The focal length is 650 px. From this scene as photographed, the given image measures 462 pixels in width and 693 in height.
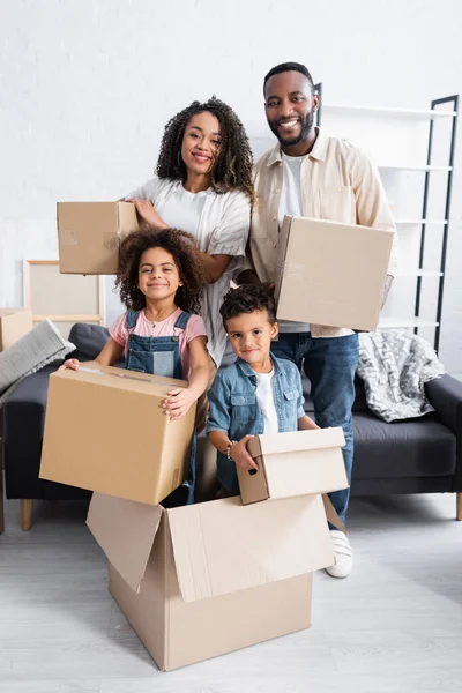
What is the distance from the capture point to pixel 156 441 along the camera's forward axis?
138 cm

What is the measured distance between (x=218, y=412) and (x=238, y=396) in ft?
0.21

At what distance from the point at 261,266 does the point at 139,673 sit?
1075 mm

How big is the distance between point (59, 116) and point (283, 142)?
2.30m

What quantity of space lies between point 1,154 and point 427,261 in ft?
8.80

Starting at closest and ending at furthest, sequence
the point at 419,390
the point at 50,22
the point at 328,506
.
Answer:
the point at 328,506 → the point at 419,390 → the point at 50,22

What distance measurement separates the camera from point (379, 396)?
8.12 feet

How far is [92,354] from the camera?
2.69 m

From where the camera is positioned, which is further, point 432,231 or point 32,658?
point 432,231

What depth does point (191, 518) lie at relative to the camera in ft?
4.75

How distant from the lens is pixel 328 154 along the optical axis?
5.92 ft

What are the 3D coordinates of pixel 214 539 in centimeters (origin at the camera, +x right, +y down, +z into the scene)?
(-4, 43, 146)

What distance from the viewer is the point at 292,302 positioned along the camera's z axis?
1577mm

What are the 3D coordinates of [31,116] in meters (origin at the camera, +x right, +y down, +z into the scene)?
(-1.12, -1.29, 3.63)

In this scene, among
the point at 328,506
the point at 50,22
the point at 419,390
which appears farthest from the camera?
the point at 50,22

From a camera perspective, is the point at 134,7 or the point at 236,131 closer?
the point at 236,131

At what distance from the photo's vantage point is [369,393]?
2.48 m

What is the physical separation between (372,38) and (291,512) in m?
3.27

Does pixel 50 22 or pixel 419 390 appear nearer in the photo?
pixel 419 390

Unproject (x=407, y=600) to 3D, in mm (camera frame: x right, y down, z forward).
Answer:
(497, 716, 1828)

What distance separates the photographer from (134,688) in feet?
4.76

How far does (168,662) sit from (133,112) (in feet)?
9.99

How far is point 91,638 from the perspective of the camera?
1.63 meters
